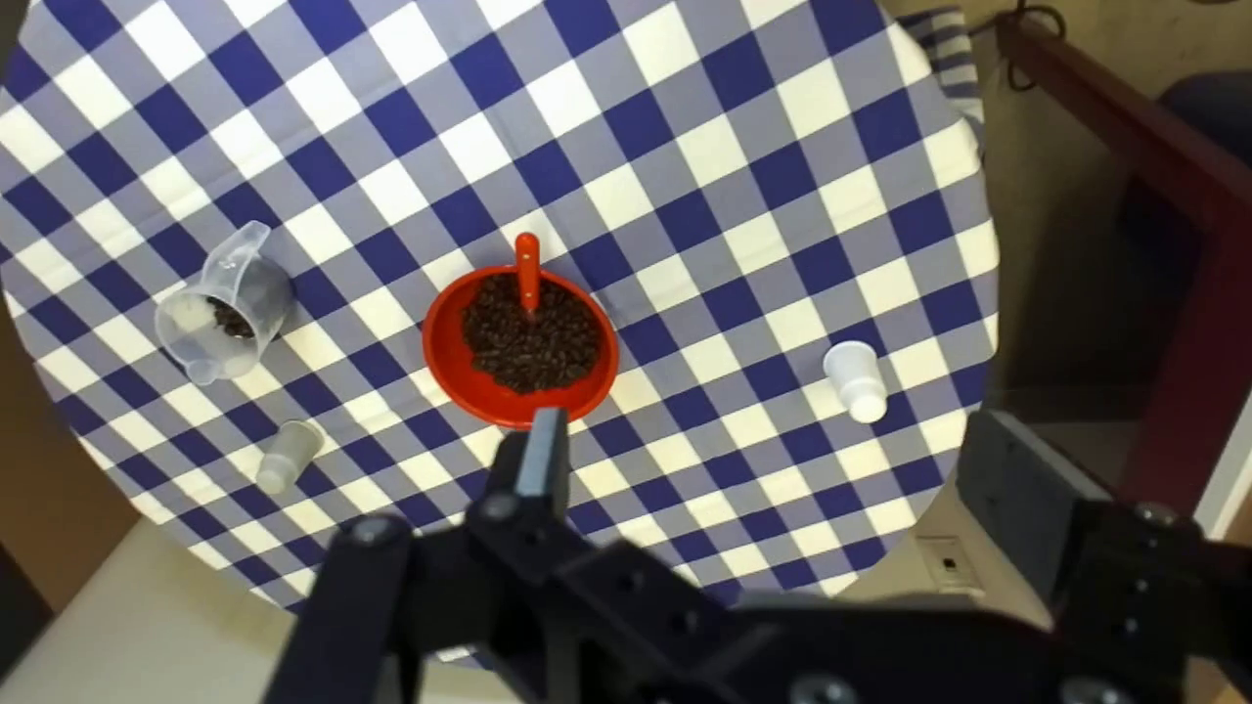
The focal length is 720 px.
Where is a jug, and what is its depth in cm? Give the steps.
Location: (193, 316)
Edge pixels: (179, 363), (275, 265)
Size in pixels = √((275 − 179)² + (363 − 265)²) = 137 px
Actual size ≈ 11.1 cm
Depth = focal length × actual size / size in pixels = 720 × 11.1 / 137 = 58.3 cm
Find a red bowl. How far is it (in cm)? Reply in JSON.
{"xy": [506, 407], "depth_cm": 63.8}
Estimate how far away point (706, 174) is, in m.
0.557
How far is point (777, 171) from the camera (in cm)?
55.1
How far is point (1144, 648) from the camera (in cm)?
8.1
